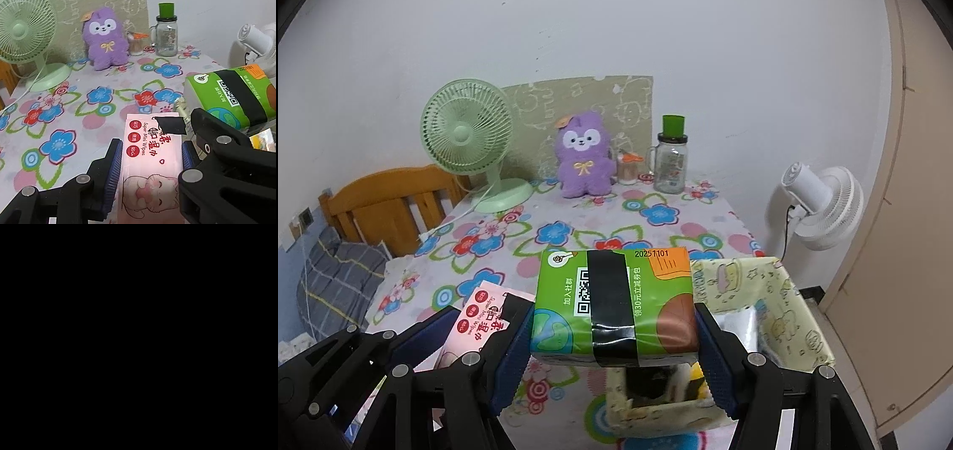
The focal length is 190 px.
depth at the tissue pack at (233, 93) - 0.12 metres
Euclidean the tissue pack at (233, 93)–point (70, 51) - 0.68 metres
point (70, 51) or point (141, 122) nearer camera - Point (141, 122)
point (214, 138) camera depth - 0.09 metres
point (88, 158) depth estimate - 0.33 metres
